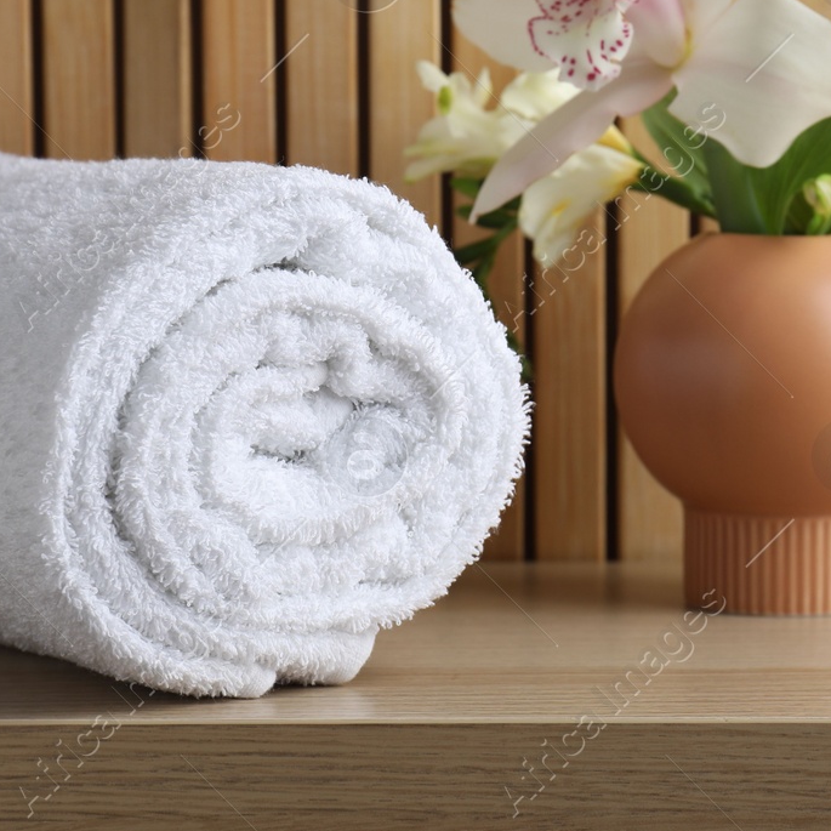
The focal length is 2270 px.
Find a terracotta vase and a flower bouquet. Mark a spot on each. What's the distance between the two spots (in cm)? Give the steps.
Terracotta vase: pixel (784, 413), depth: about 68.5 cm
Flower bouquet: pixel (781, 186), depth: about 70.6 cm
Difference across the image: about 6.9 cm
Depth difference = 70.6 - 68.5 = 2.1 cm
Straight-line distance = sqrt(difference across the image^2 + depth difference^2) = sqrt(6.9^2 + 2.1^2) = 7.2 cm
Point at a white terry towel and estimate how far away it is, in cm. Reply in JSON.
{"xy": [108, 411], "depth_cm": 58.2}
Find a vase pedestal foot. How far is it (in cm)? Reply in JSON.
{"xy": [785, 562], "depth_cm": 70.8}
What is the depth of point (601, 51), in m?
0.665
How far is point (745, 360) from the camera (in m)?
0.687
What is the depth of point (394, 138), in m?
0.796
